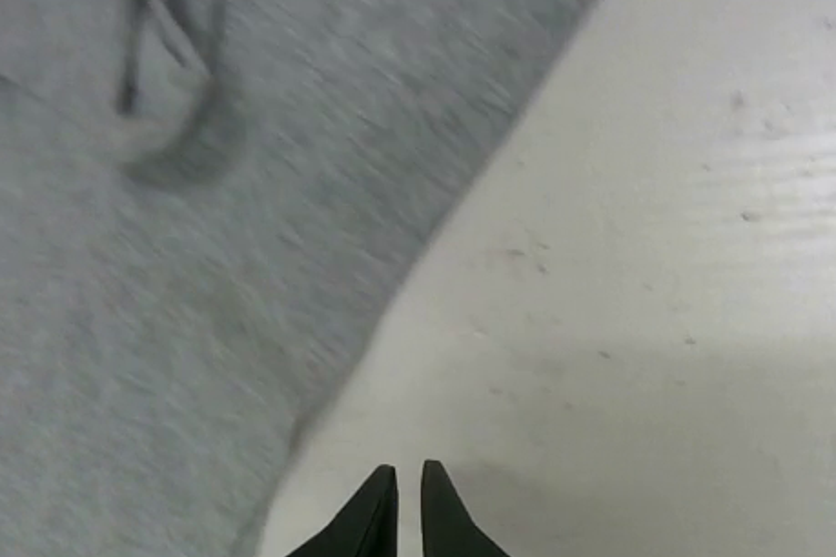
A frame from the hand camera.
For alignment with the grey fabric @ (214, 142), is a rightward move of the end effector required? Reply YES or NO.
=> NO
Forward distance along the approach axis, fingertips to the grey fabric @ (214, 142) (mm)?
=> 112 millimeters
